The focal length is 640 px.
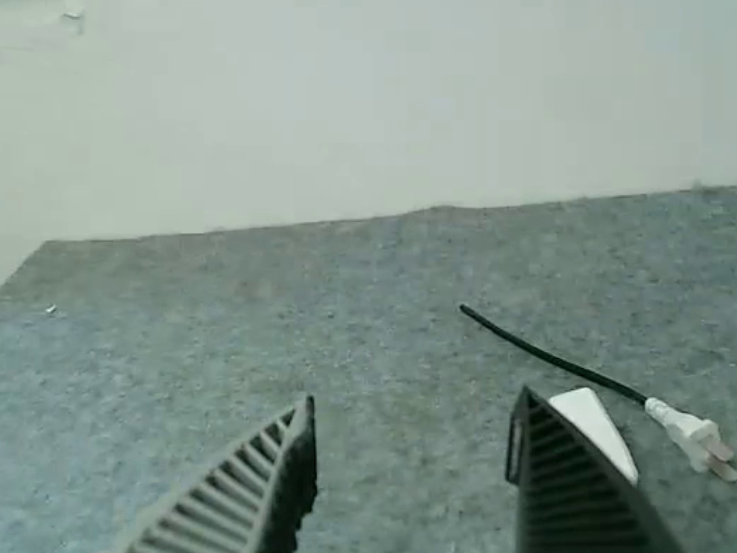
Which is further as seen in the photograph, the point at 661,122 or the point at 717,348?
the point at 661,122

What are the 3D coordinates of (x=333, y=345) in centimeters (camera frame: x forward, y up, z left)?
(39.8, -4.3, 2.2)

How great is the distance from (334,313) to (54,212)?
1.064 ft

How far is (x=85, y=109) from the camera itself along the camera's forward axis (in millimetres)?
531

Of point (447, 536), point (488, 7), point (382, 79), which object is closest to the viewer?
point (447, 536)

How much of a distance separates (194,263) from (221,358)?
136 mm

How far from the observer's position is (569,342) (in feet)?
1.18

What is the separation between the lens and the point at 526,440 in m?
0.11

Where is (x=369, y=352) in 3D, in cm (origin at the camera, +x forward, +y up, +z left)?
(38.6, -4.6, -0.1)

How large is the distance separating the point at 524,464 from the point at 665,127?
401 mm

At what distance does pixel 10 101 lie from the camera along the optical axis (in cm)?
54.1

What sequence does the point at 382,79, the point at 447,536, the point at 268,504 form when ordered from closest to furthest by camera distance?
the point at 268,504 → the point at 447,536 → the point at 382,79

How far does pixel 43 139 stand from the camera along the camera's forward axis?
55.5 centimetres

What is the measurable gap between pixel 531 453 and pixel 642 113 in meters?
0.39

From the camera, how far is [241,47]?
1.558 ft

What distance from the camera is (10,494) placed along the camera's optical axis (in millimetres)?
346

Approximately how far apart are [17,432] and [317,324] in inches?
7.56

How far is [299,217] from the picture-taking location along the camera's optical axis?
0.54m

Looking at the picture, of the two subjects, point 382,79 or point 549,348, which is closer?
point 549,348

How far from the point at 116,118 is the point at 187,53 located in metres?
0.09

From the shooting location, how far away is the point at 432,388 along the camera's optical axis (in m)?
0.35

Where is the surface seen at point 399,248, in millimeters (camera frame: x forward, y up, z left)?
(480, 21, -23)

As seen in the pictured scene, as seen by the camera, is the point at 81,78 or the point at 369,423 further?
the point at 81,78
